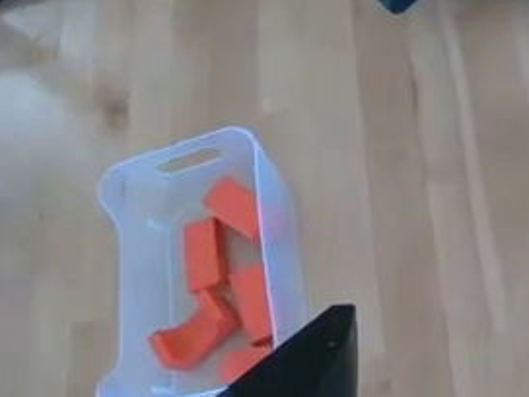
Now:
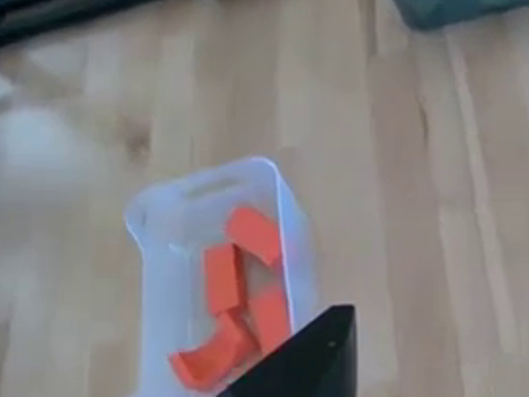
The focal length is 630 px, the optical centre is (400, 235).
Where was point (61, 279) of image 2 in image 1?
[39, 254]
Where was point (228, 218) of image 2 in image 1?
[208, 191]
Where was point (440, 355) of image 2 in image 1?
[428, 334]
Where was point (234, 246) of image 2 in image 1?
[214, 220]
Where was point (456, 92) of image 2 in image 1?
[447, 54]
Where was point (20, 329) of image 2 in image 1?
out of view
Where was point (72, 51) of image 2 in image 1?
[47, 14]
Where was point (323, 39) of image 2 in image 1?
out of view
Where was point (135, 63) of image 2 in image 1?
[112, 26]
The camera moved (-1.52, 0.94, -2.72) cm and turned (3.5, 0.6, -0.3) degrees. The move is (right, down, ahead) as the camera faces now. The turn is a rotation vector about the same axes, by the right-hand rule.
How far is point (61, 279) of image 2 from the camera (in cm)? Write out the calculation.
Same point in image 1: (39, 254)
Lens distortion: small
With the camera's turn undone = (39, 254) rotated by (-3.5, -0.6, 0.3) degrees = (29, 291)
Shift in x = 29 - 61 = -32 px
Pixels from centre = 29 - 400 = -371 px
Depth = (focal length * move right - pixels from centre * move ahead) / shift = (630 * (-1.52) - (-371) * (-2.72)) / (-32) = (-957.6 - 1009.12) / (-32) = -1966.72 / (-32) = 61.5 cm
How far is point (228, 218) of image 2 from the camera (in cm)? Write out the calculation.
Same point in image 1: (208, 191)
Lens distortion: small
With the camera's turn undone = (208, 191) rotated by (-3.5, -0.6, 0.3) degrees = (201, 228)
Shift in x = 201 - 228 = -27 px
Pixels from centre = 201 - 400 = -199 px
Depth = (focal length * move right - pixels from centre * move ahead) / shift = (630 * (-1.52) - (-199) * (-2.72)) / (-27) = (-957.6 - 541.28) / (-27) = -1498.88 / (-27) = 55.5 cm
